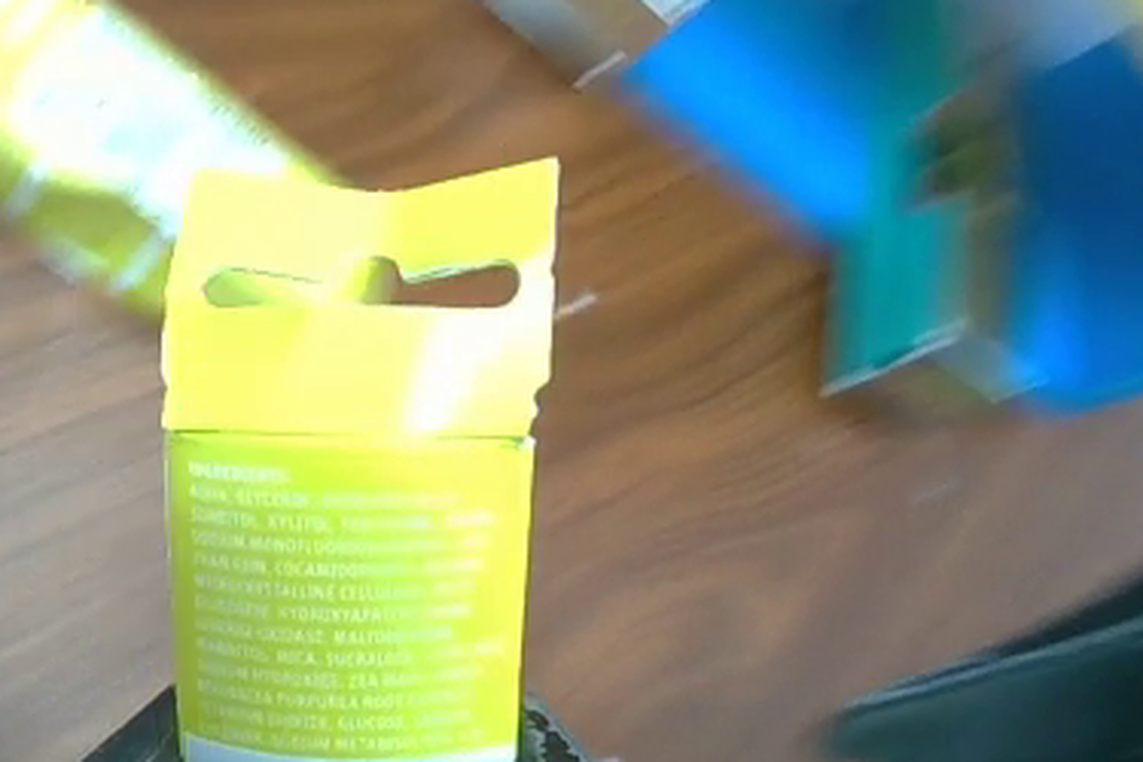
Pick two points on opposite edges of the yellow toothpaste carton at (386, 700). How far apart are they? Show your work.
Real size ≈ 3.3 cm
Edges: (177, 694), (519, 705)
Size in pixels = √((519 − 177)² + (705 − 694)²) = 342 px
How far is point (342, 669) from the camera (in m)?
0.11
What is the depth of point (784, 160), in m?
0.44
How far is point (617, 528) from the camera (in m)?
0.36
